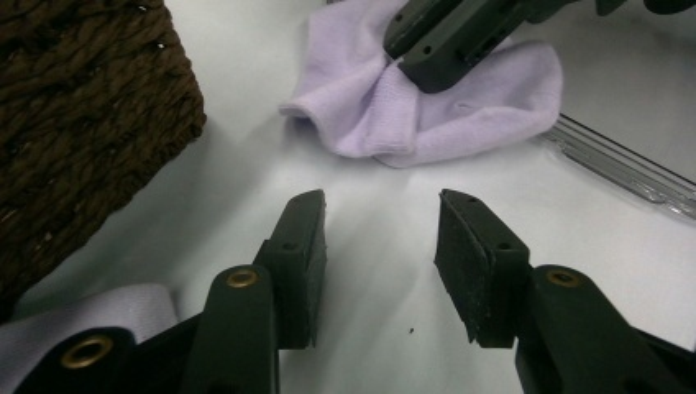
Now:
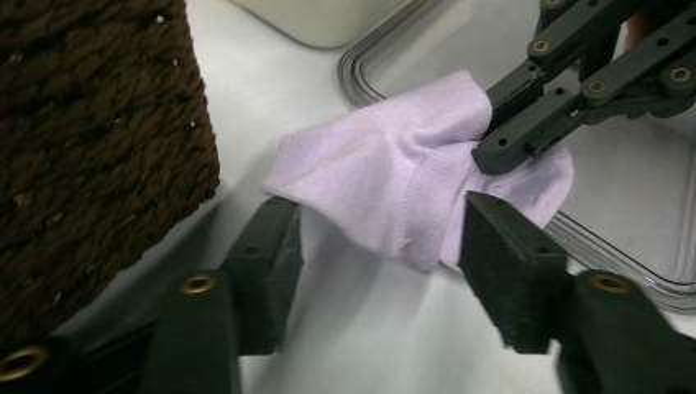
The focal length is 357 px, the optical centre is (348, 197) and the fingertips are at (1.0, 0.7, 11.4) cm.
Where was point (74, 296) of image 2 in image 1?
[62, 233]
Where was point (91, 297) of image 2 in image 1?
[81, 237]
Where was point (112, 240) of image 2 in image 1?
[93, 175]
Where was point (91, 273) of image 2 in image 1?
[77, 212]
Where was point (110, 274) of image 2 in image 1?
[98, 214]
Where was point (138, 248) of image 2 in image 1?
[125, 187]
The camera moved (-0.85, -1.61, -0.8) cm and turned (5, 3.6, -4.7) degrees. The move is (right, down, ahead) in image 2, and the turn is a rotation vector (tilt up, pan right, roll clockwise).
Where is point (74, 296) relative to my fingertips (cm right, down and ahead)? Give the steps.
Match in image 1: (62, 233)
Lens distortion: small
Without the rotation = (62, 233) rotated by (-5, -3.6, 4.7) degrees = (16, 241)
Parallax in x = 16 - 74 = -58 px
Pixels from centre = 16 - 348 = -332 px
Depth = (focal length × move right - pixels from centre × move ahead) / parallax = (357 × (-0.85) - (-332) × (-0.8)) / (-58) = (-303.45 - 265.6) / (-58) = -569.05 / (-58) = 9.8 cm
Right of the camera = (x - centre x) × depth / focal length = (74 - 348) × 9.8 / 357 = -7.5 cm
Down from the camera = (y - centre y) × depth / focal length = (296 - 197) × 9.8 / 357 = 2.7 cm
From the fingertips = (right, down, depth) - fingertips = (-7.5, 2.7, 9.8) - (1.0, 0.7, 11.4) = (-8.5, 2.0, -1.6) cm
Between the fingers? no
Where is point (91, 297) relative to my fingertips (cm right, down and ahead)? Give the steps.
Match in image 1: (81, 237)
Lens distortion: small
Without the rotation = (81, 237) rotated by (-5, -3.6, 4.7) degrees = (37, 247)
Parallax in x = 37 - 91 = -54 px
Pixels from centre = 37 - 348 = -311 px
Depth = (focal length × move right - pixels from centre × move ahead) / parallax = (357 × (-0.85) - (-311) × (-0.8)) / (-54) = (-303.45 - 248.8) / (-54) = -552.25 / (-54) = 10.2 cm
Right of the camera = (x - centre x) × depth / focal length = (91 - 348) × 10.2 / 357 = -7.3 cm
Down from the camera = (y - centre y) × depth / focal length = (297 - 197) × 10.2 / 357 = 2.9 cm
From the fingertips = (right, down, depth) - fingertips = (-7.3, 2.9, 10.2) - (1.0, 0.7, 11.4) = (-8.3, 2.2, -1.2) cm
Between the fingers? no
